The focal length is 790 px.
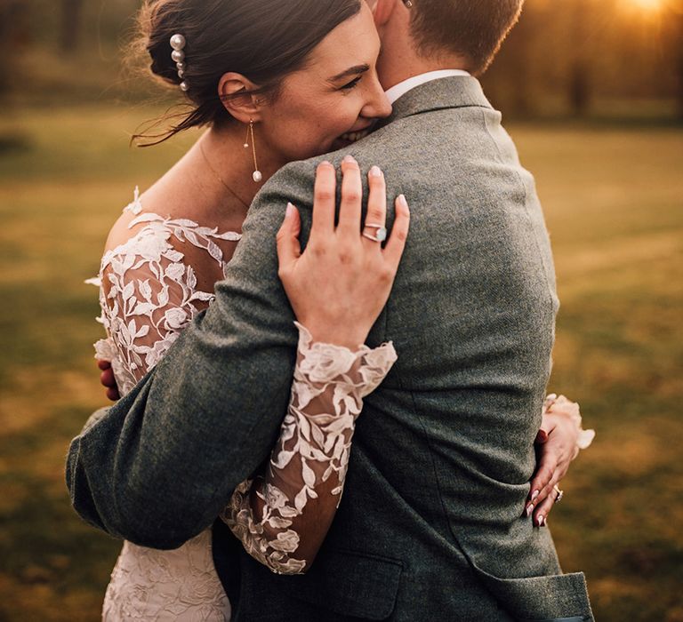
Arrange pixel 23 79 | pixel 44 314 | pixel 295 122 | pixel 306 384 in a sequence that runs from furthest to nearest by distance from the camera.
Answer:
1. pixel 23 79
2. pixel 44 314
3. pixel 295 122
4. pixel 306 384

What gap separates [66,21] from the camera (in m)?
39.7

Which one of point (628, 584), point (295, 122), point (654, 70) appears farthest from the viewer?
point (654, 70)

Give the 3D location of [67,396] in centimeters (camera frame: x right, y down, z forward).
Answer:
(-239, 75, 689)

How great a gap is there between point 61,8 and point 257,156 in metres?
43.7

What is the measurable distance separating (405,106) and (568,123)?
35050mm

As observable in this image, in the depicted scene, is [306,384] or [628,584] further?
[628,584]

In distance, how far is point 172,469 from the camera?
154 centimetres

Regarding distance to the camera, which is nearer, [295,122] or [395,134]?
[395,134]

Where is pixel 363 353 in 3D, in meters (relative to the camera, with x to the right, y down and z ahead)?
(0.04, 0.08, 1.55)

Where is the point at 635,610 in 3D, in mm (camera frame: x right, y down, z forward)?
(1529, 1556, 4113)

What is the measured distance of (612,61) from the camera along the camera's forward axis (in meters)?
42.9

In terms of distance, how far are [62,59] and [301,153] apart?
36.9 meters

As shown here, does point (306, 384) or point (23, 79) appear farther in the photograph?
point (23, 79)

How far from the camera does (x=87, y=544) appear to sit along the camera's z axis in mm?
4781

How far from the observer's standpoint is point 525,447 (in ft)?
6.12

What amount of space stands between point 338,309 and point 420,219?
0.80 feet

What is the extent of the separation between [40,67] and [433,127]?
34827 millimetres

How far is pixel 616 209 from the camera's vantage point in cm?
1538

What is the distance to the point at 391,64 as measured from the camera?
1.91 meters

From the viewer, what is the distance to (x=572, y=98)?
1606 inches

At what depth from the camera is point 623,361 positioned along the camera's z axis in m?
7.56

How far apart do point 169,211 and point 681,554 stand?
386 centimetres
